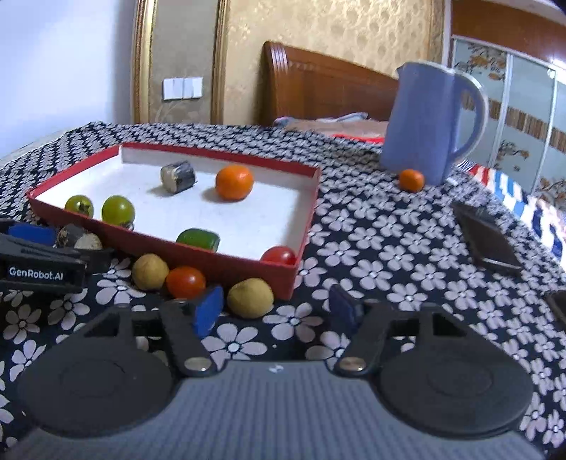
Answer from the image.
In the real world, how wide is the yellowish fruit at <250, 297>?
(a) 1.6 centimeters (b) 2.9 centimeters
b
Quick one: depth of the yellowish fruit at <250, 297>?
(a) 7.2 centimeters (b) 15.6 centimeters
b
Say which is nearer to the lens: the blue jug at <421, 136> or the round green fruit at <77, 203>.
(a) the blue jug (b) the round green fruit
b
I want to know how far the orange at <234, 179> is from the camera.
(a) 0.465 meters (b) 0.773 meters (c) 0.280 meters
c
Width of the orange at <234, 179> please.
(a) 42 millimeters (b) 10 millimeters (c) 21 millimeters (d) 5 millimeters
a
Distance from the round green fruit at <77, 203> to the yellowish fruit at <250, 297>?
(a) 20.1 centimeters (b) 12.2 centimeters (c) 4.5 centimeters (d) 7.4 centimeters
a
